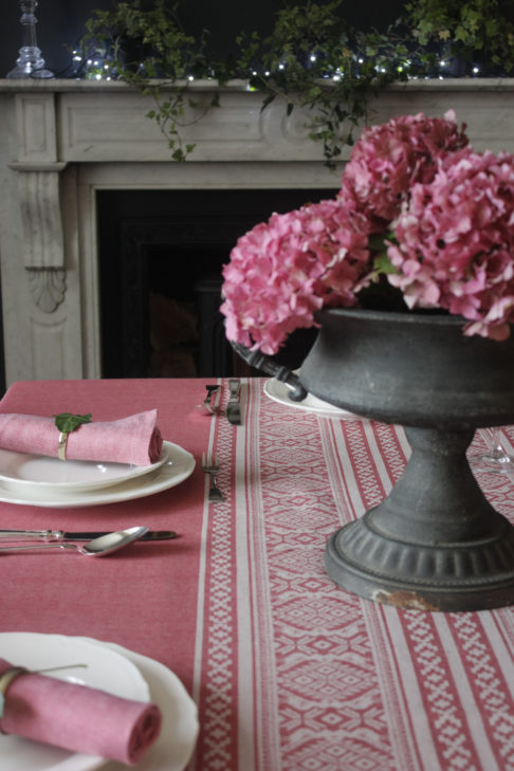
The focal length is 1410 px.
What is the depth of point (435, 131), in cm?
175.0
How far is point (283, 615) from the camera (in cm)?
176.1
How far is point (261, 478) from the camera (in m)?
2.148
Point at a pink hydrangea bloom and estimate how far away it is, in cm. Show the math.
Position in the image: (293, 272)
Opposite edges: (226, 330), (361, 215)
Size in pixels = √((361 − 226)² + (330 − 215)²) = 177 px
Real size ≈ 21.8 cm
Depth = focal length × real size / size in pixels = 1410 × 21.8 / 177 = 173.7 cm
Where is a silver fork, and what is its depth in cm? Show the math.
Position in the image: (213, 473)
Opposite edges: (204, 453), (217, 502)
Size in pixels = √((217 − 204)² + (502 − 453)²) = 51 px
Real size ≈ 7.8 cm
Depth = focal length × real size / size in pixels = 1410 × 7.8 / 51 = 215.6 cm
